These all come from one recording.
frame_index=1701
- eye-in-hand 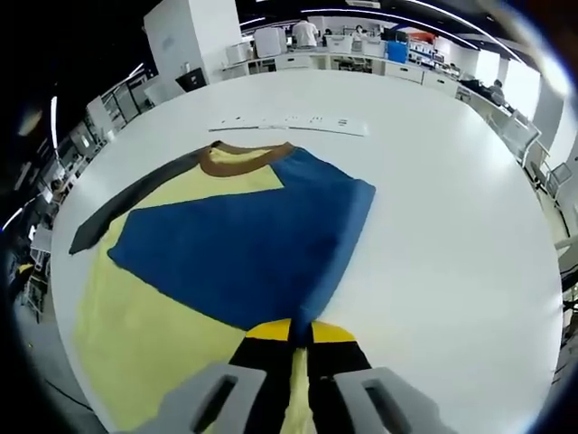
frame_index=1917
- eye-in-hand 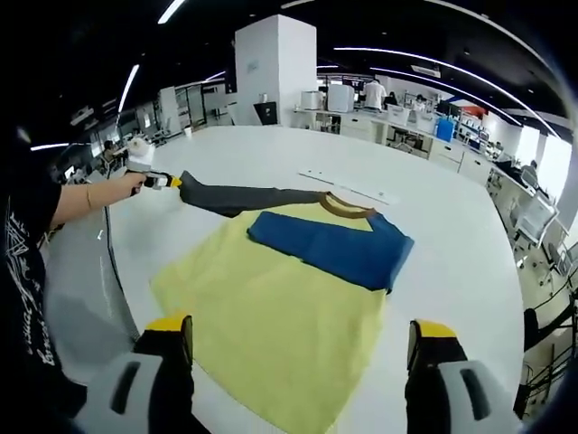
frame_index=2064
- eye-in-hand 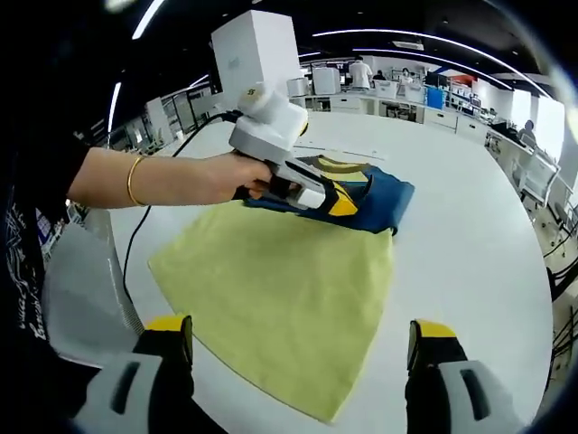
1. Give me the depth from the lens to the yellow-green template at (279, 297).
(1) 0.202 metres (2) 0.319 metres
(1) 0.202 metres
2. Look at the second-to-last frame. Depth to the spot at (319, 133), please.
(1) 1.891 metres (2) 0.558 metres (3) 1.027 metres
(3) 1.027 metres
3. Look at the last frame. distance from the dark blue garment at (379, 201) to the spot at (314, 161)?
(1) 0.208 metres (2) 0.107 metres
(1) 0.208 metres
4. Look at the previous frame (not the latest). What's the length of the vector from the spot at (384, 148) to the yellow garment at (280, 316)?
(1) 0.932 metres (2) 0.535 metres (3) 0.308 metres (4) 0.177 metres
(1) 0.932 metres
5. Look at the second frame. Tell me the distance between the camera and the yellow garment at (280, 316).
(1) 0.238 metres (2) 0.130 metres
(1) 0.238 metres
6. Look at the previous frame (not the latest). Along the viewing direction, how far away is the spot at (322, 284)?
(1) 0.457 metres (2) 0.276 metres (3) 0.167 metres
(2) 0.276 metres
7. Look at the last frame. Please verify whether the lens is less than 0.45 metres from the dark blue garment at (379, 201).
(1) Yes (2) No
(1) Yes
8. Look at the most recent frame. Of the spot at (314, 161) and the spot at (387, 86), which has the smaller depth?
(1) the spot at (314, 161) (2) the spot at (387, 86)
(1) the spot at (314, 161)
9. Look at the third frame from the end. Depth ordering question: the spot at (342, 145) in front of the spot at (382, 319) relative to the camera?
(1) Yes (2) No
(2) No
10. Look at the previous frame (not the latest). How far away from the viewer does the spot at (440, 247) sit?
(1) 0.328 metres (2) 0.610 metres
(1) 0.328 metres
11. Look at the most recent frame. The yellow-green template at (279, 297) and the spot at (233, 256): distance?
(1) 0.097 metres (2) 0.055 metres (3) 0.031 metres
(1) 0.097 metres
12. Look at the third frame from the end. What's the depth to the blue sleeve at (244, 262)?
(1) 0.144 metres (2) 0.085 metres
(1) 0.144 metres
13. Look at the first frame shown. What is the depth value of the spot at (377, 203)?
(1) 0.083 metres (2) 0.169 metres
(2) 0.169 metres
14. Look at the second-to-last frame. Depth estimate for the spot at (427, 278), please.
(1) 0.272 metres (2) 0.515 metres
(1) 0.272 metres
